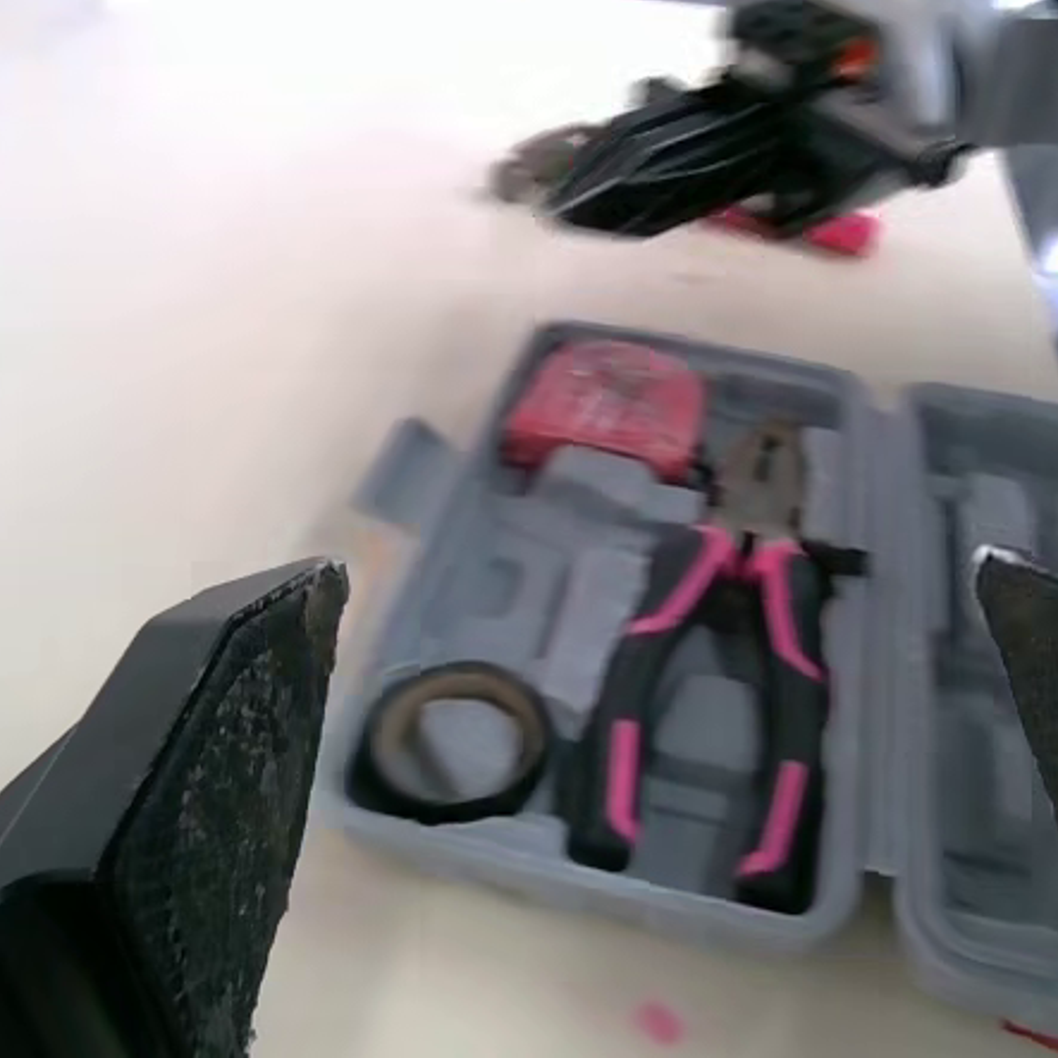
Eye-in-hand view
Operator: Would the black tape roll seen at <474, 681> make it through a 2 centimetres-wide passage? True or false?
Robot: False.
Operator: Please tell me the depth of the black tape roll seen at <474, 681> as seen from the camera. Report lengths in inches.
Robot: Around 9.0 inches.
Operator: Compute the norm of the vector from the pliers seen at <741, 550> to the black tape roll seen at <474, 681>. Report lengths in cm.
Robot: Around 8.4 centimetres.
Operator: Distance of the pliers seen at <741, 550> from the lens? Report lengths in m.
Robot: Around 0.262 metres.
